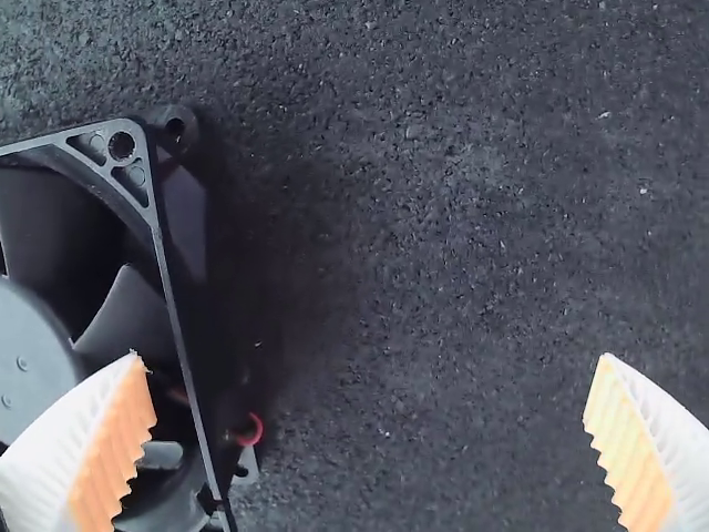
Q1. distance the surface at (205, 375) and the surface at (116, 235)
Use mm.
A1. From the surface at (205, 375) to the surface at (116, 235) it is 31 millimetres.

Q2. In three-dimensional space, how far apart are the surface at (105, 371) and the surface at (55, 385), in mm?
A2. The 3D distance between the surface at (105, 371) and the surface at (55, 385) comes to 12 millimetres.

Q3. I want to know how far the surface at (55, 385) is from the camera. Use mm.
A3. From where the picture was taken, the surface at (55, 385) is about 104 millimetres away.

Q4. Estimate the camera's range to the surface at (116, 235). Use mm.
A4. The surface at (116, 235) has a depth from the camera of 105 millimetres.

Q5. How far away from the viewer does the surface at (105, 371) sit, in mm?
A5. From the lens, the surface at (105, 371) is about 105 millimetres away.

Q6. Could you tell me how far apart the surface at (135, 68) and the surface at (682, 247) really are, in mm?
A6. The Euclidean distance from the surface at (135, 68) to the surface at (682, 247) measures 128 millimetres.

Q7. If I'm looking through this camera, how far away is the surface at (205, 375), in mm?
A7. The surface at (205, 375) has a depth from the camera of 108 millimetres.

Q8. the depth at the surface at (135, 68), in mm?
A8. The distance between the lens and the surface at (135, 68) is 114 millimetres.

